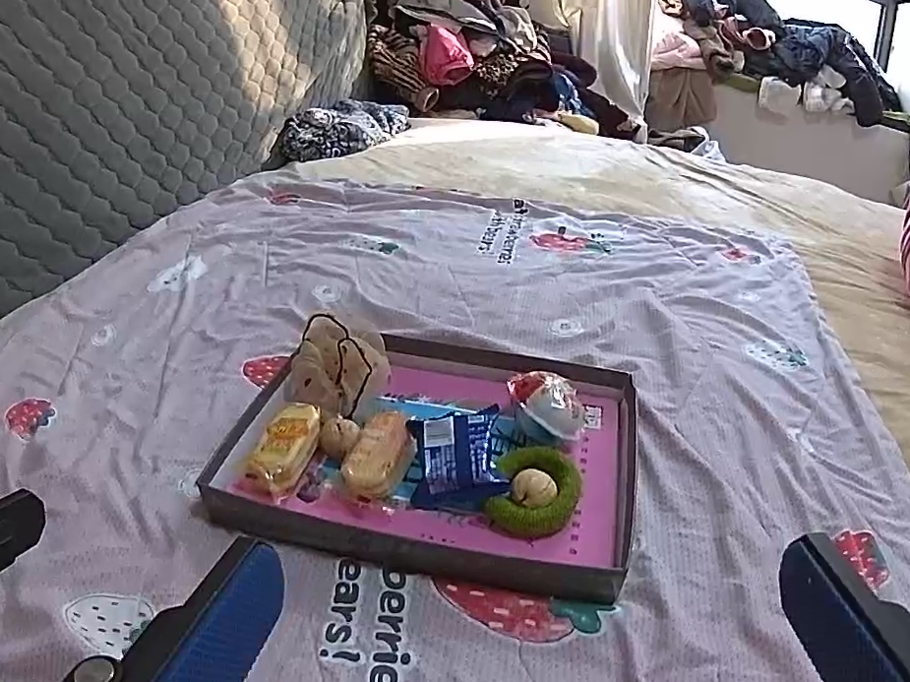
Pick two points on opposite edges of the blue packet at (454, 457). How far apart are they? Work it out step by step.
True size ≈ 7.2 cm
Edge pixels: (449, 414), (462, 511)
Apparent size = sqrt((462 - 449)^2 + (511 - 414)^2) = 98 px
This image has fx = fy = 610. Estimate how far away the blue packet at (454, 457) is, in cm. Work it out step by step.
Depth = focal length * true size / apparent size = 610 * 7.2 / 98 = 44.8 cm
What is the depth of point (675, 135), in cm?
229.9
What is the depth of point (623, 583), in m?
0.37
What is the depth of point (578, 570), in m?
0.36
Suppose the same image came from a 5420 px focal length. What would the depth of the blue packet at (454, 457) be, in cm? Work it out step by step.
Depth = focal length * true size / apparent size = 5420 * 7.2 / 98 = 398.2 cm
